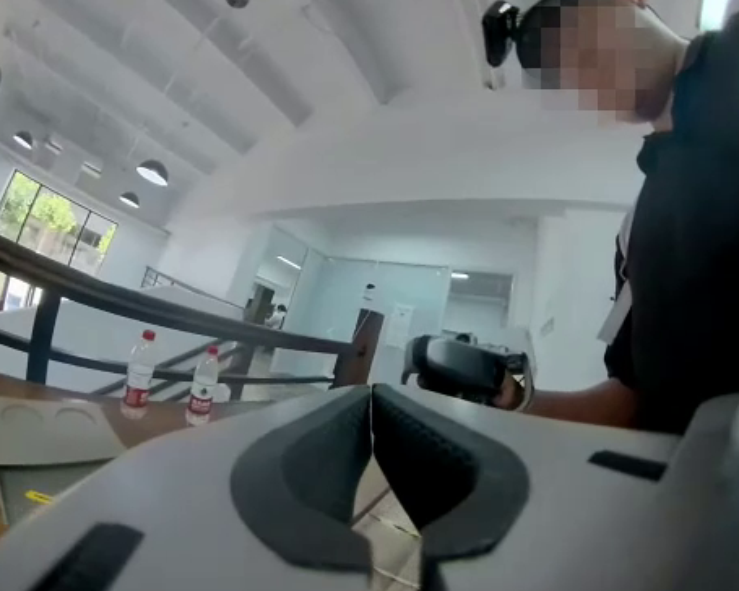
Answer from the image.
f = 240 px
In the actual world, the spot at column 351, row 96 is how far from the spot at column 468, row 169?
approx. 6.6 ft
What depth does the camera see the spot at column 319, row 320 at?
approx. 15.2 ft
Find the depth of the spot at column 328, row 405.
approx. 0.3 ft
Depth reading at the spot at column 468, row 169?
approx. 5.4 ft
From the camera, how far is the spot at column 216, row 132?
approx. 10.5 ft
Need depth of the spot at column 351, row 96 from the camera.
approx. 8.2 ft
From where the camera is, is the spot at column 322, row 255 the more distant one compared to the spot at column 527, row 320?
yes
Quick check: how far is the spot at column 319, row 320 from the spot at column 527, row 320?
approx. 11.5 ft
